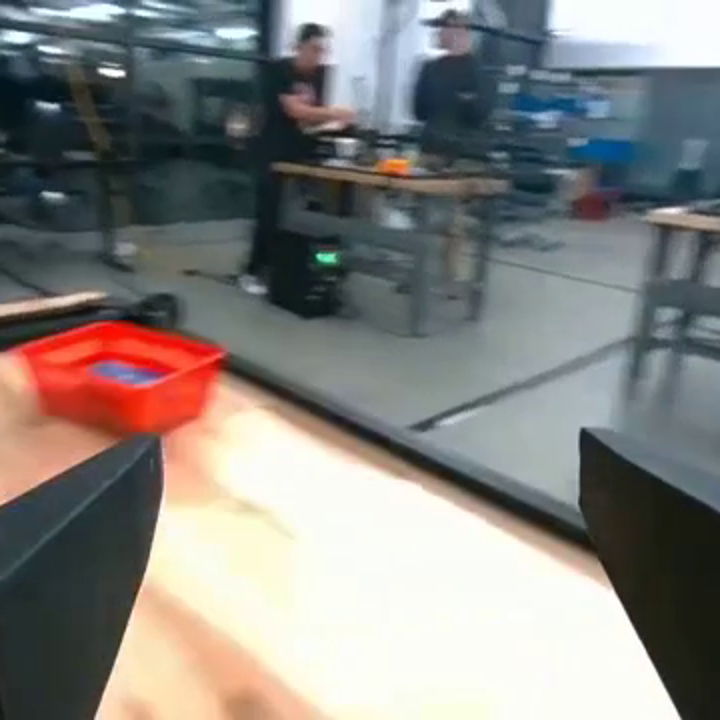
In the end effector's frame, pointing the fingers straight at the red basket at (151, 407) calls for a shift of 15 cm left and 17 cm down.
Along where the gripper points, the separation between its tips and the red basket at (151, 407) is 38 cm.
